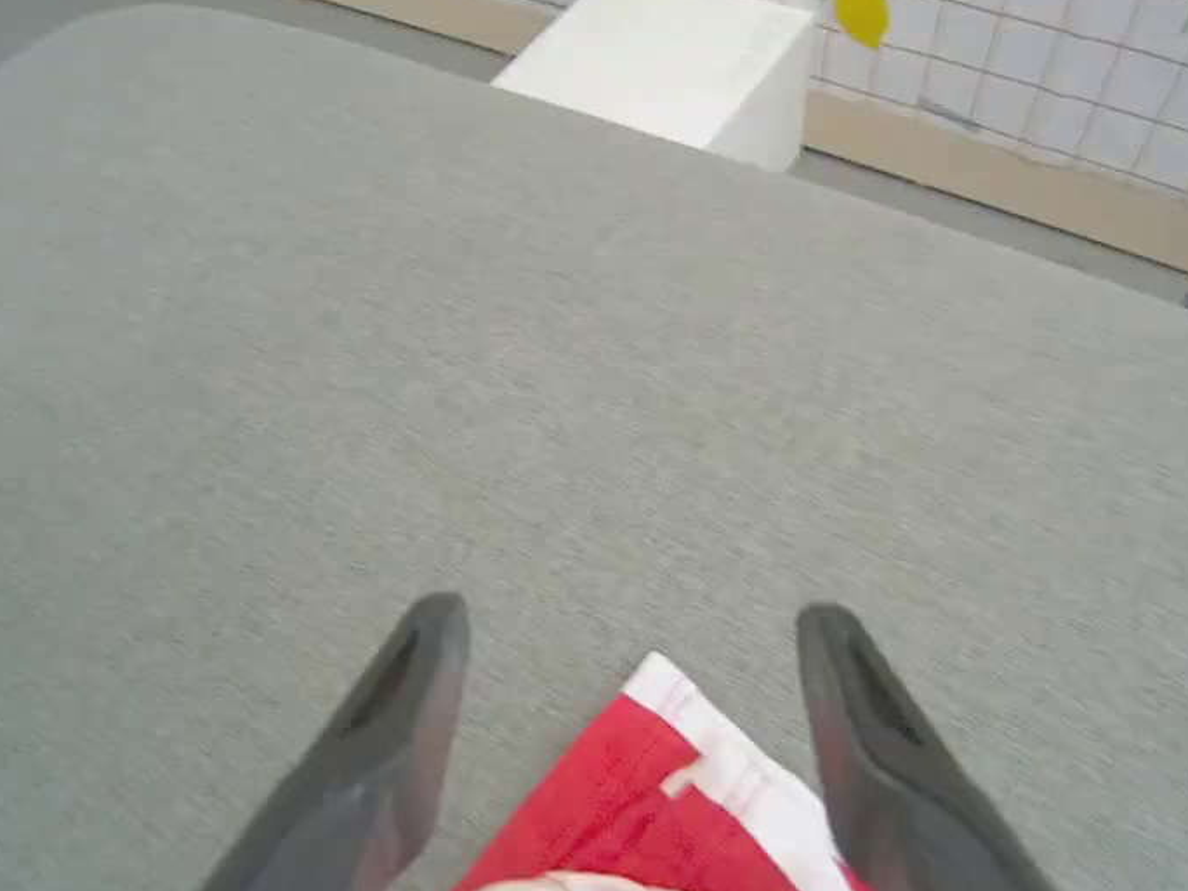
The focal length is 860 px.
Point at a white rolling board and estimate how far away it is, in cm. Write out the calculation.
Pixel: (674, 58)
Opposite edges: (555, 21), (805, 95)
Span in the image = √((805 − 555)² + (95 − 21)²) = 261 px
True span ≈ 24.7 cm
Depth = focal length × true span / span in the image = 860 × 24.7 / 261 = 81.4 cm
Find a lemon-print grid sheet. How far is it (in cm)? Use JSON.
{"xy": [1044, 54], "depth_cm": 69.9}
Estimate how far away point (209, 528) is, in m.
0.293
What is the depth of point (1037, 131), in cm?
74.8
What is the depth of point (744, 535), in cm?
27.5
